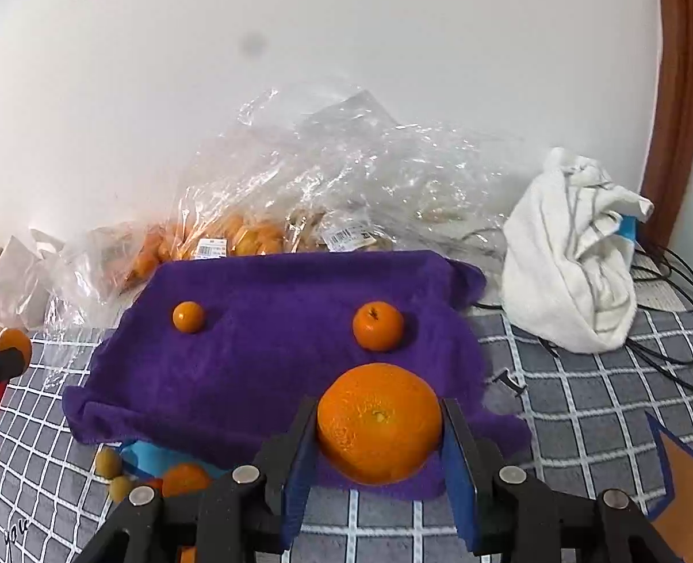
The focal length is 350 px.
What's the additional depth of the purple towel at <278, 353> compared with pixel <531, 421>?
Options: 41 centimeters | 20 centimeters | 10 centimeters
10 centimeters
What is the depth value of the white cloth at <573, 271>?
Options: 24 centimeters | 7 centimeters | 4 centimeters | 13 centimeters
24 centimeters
the camera and the checked tablecloth at <573, 397> less than 50 centimeters apart?
Options: Yes | No
Yes
Estimate how far from the lens pixel <348, 293> is.
Options: 36 centimeters | 74 centimeters | 8 centimeters | 17 centimeters
36 centimeters
